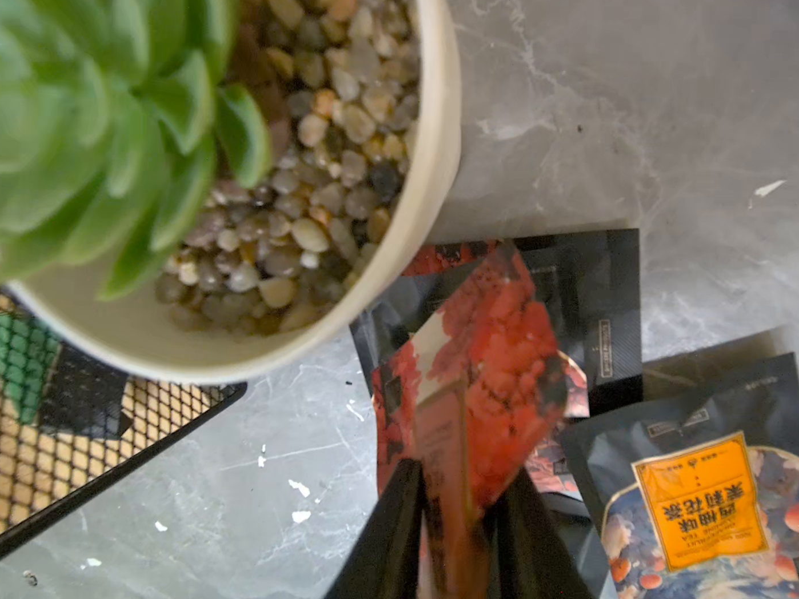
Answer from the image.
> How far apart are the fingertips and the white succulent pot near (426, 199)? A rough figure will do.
7 centimeters
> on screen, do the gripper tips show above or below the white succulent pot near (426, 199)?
below
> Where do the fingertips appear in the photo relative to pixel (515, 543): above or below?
above
